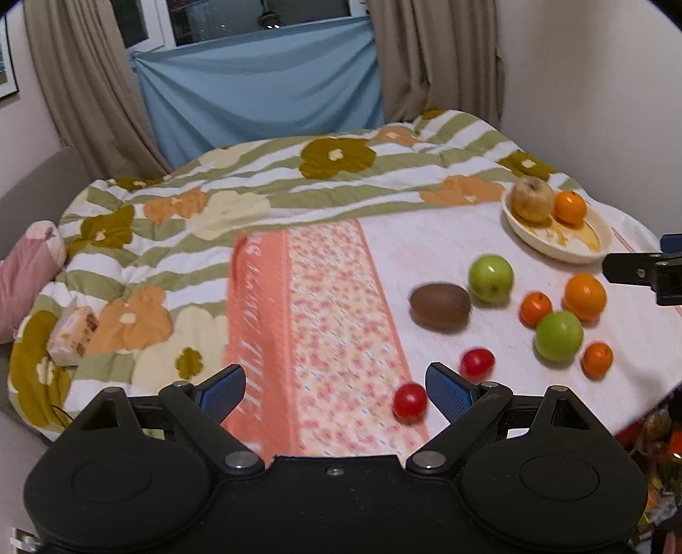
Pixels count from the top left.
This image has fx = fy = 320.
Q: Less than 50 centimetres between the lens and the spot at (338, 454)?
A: Yes
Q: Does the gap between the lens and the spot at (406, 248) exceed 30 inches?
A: No
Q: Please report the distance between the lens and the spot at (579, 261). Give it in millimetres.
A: 338 millimetres
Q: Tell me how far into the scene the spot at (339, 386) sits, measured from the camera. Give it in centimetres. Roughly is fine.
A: 29 centimetres
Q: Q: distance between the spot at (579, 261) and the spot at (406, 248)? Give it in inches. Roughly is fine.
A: 10 inches
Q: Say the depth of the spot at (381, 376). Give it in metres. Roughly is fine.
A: 0.29 metres
